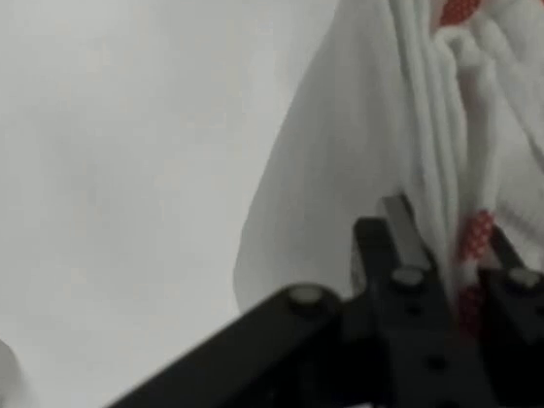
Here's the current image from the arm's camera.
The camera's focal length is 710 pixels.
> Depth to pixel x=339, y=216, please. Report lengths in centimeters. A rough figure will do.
approximately 18 centimeters
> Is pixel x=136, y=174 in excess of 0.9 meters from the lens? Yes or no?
no
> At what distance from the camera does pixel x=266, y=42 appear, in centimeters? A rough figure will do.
approximately 45 centimeters
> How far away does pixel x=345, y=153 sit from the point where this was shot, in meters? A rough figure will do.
approximately 0.17 meters
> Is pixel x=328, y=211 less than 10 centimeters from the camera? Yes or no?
no
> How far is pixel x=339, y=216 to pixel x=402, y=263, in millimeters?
approximately 40 millimeters
